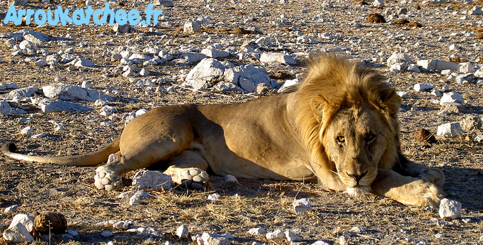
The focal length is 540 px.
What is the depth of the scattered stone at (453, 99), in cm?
739.1
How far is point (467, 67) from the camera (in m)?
9.227
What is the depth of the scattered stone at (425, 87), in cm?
813.3
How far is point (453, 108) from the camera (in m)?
7.121
